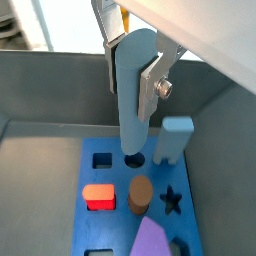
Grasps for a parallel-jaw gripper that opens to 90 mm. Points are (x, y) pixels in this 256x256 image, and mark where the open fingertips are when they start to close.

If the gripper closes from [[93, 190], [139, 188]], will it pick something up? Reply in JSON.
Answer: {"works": false, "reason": "finger_hits_object"}

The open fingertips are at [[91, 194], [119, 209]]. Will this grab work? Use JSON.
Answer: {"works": false, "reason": "finger_hits_object"}

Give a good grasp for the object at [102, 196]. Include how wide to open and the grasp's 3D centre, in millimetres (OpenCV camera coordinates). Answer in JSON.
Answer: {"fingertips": [[90, 218], [110, 181]], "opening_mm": 59, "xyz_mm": [-44, 98, 285]}

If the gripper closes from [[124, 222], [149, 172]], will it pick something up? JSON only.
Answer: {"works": true}

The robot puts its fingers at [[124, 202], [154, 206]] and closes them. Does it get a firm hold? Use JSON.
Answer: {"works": true}

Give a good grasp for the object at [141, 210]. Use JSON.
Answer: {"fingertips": [[123, 188], [155, 206]]}

